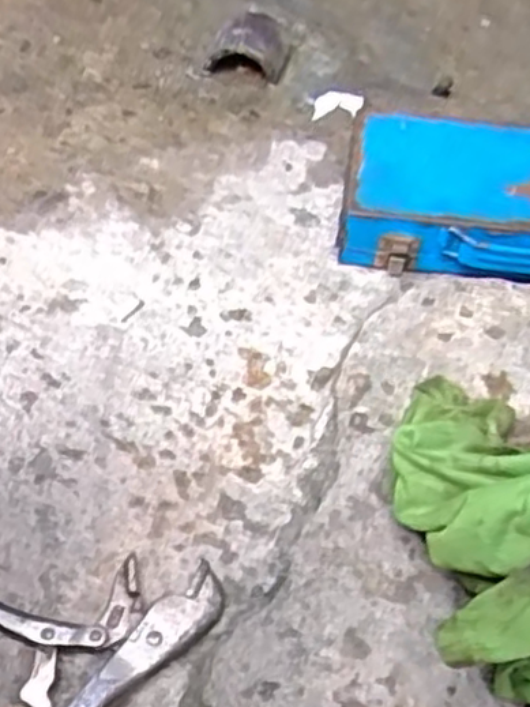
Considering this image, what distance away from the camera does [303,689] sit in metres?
0.485

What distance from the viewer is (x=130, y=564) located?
0.558 m

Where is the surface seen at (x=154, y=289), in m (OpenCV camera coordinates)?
(-0.095, -0.052, 0.748)

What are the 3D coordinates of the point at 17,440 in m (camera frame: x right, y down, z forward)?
(-0.187, 0.066, 0.638)

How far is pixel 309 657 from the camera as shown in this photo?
1.632 ft

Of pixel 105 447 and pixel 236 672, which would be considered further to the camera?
pixel 105 447

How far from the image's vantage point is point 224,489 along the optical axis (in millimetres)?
619

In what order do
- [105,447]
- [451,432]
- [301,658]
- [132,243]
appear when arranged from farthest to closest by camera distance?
[132,243] > [105,447] > [451,432] > [301,658]

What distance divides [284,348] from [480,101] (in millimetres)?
427

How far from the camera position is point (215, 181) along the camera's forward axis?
84.8 centimetres

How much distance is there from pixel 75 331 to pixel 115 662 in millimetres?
298

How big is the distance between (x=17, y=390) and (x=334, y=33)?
0.590m

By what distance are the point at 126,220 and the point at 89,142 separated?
11.9 cm

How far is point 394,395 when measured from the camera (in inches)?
25.20

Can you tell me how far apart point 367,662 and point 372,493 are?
11.9cm

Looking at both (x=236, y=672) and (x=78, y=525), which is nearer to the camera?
(x=236, y=672)

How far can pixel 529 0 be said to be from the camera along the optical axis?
3.673ft

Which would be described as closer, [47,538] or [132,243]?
[47,538]

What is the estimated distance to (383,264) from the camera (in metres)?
0.771

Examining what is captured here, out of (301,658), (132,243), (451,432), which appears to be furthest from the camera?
(132,243)

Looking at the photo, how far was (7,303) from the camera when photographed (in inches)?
28.81

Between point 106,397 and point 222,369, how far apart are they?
0.095 metres

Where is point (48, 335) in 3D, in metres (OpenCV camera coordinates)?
(-0.178, -0.013, 0.710)
